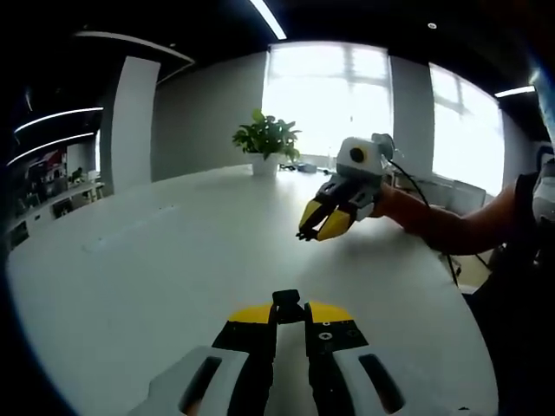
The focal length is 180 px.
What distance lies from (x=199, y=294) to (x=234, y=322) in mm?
102

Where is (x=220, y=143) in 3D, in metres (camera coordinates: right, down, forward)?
(-0.942, -1.085, 2.381)

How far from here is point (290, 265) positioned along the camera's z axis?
0.219 metres

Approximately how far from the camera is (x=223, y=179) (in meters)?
0.826

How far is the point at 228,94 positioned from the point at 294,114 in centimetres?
103.4

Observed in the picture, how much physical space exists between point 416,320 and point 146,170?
283.9cm

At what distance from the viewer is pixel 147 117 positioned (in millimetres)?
1691

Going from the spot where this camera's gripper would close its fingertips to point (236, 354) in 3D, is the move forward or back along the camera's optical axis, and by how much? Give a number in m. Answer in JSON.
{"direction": "back", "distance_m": 0.068}

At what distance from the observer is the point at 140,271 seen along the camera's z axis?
16.9cm

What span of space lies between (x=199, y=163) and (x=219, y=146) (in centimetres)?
46.0

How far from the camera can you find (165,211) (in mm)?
382

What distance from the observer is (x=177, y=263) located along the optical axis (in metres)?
0.201

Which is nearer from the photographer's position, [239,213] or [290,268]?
[290,268]

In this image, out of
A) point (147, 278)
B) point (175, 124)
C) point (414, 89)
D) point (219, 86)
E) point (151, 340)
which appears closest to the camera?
point (151, 340)

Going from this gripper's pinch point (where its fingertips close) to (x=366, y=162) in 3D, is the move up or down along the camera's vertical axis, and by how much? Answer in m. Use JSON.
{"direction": "up", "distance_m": 0.132}

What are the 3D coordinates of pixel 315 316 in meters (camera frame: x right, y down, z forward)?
(0.016, 0.053, 0.088)

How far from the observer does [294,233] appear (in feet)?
1.001

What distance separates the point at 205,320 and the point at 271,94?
2.679m

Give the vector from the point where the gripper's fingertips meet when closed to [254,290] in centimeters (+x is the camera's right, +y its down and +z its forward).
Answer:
(-2.9, 2.2, 4.9)

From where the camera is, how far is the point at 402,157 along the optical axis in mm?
1840

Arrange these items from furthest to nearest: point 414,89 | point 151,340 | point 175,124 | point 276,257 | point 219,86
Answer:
1. point 175,124
2. point 219,86
3. point 414,89
4. point 276,257
5. point 151,340

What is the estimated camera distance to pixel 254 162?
93.0cm

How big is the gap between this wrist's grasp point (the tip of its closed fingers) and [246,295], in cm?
6.0

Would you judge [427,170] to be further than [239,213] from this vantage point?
Yes

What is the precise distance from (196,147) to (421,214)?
9.711ft

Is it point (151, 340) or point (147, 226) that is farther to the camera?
point (147, 226)

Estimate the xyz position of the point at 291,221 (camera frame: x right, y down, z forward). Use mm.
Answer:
(11, 6, 358)
